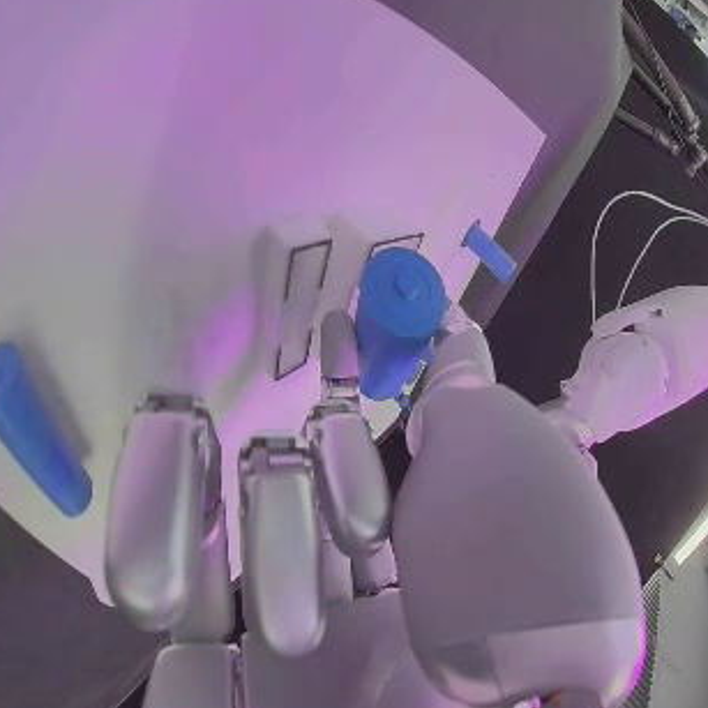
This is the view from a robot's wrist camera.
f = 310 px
**Say which is more distant from the camera: the point at (674, 545) or the point at (476, 70).
A: the point at (476, 70)
B: the point at (674, 545)**
B

**How far are the point at (639, 183) and the point at (476, 70) from each other?
A: 15.1 inches
B: 25.9 inches
C: 44.5 inches**
B

**At what distance from the camera does the point at (144, 360) appear?
A: 6.5 inches
B: 3.6 inches**
B

**how far away is the point at (639, 183) from the camera in this shot
A: 38.0 inches
B: 17.8 inches**
B

**how far away is the point at (194, 141) from the camera in this shot
A: 4.6 inches
B: 2.7 inches
C: 13.7 inches
D: 8.0 inches**
B

